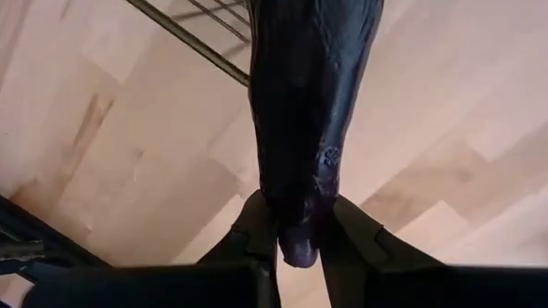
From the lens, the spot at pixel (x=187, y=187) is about 0.294 metres away.
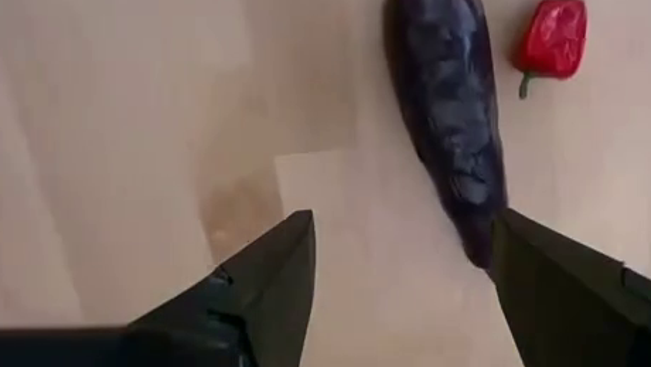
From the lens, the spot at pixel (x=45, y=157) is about 0.267 metres away.
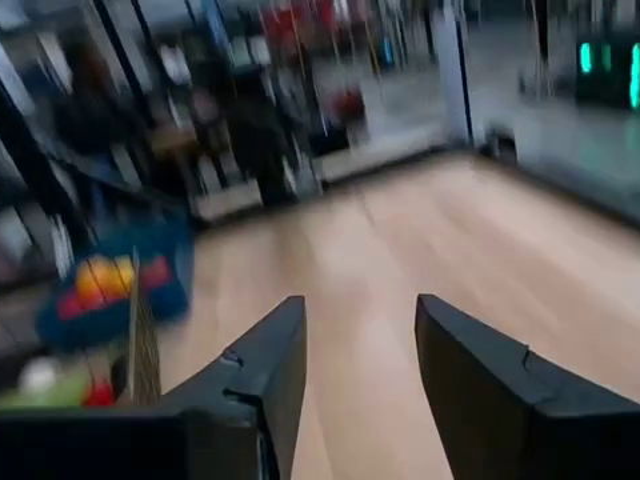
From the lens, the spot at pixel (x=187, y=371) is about 0.434 metres away.
